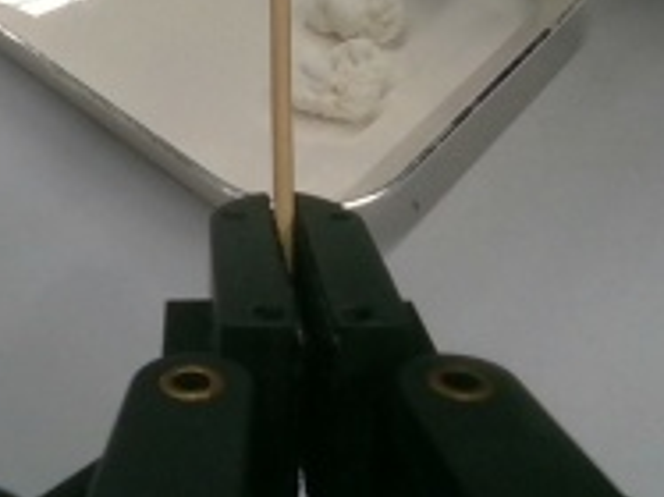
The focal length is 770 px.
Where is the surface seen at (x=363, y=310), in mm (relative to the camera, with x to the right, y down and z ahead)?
(3, 6, 80)

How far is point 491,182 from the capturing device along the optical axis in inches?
8.01

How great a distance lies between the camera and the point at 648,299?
0.625ft

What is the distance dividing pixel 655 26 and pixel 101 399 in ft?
0.676

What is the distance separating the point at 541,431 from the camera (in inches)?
2.66

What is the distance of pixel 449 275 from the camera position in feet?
0.603

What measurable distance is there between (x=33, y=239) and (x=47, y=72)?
43 mm

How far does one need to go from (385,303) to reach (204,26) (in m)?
0.159

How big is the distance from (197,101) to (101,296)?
0.064 m

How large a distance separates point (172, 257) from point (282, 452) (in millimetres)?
99

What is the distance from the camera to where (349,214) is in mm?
99

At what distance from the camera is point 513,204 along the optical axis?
0.658 feet

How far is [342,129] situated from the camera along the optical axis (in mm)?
203

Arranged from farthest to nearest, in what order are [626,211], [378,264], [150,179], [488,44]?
1. [488,44]
2. [626,211]
3. [150,179]
4. [378,264]

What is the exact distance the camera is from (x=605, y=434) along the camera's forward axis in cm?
16.7

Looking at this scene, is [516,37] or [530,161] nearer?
[530,161]

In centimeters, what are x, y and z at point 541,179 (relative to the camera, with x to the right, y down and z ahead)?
(5.2, -1.8, 20.8)

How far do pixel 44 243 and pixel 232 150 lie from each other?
0.172ft

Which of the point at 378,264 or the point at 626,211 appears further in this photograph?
the point at 626,211

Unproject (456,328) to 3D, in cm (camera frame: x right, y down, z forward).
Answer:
(2.6, 1.7, 17.5)

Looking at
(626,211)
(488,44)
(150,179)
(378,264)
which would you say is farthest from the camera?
(488,44)

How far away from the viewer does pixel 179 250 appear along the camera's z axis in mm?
173

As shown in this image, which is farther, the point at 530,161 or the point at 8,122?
the point at 530,161
